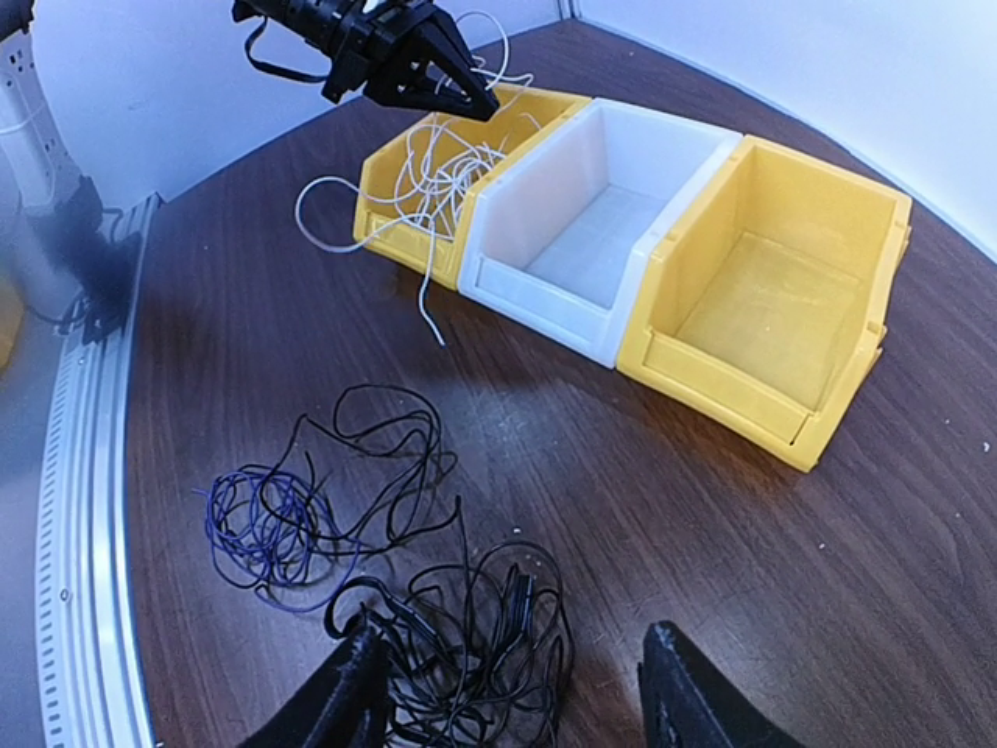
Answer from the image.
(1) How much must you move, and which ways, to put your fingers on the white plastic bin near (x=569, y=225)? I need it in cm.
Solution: Right by 4.6 cm, then up by 3.1 cm, then forward by 34.5 cm
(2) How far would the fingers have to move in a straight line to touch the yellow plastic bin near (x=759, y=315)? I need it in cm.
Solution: Around 29.0 cm
